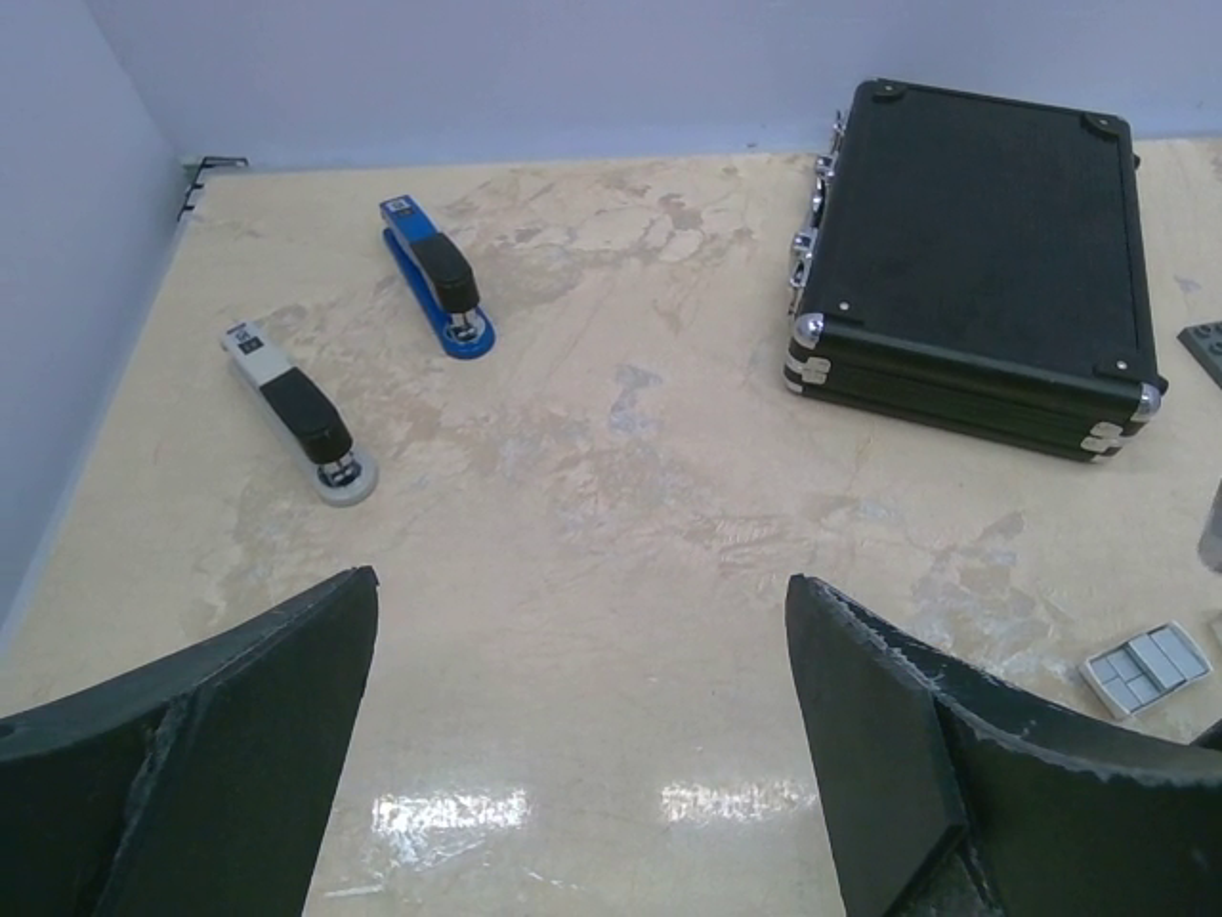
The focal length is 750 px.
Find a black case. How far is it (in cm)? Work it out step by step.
Location: (969, 276)
Opposite edges: (794, 239), (1149, 296)
Apparent size = √((1149 - 794)² + (296 - 239)²) = 360 px
True size ≈ 21.9 cm
Distance = focal length × true size / apparent size = 750 × 21.9 / 360 = 45.6 cm
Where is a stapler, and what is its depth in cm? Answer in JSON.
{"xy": [298, 411], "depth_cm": 41.1}
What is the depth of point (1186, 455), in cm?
45.8
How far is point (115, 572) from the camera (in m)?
0.421
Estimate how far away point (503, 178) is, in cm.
62.0
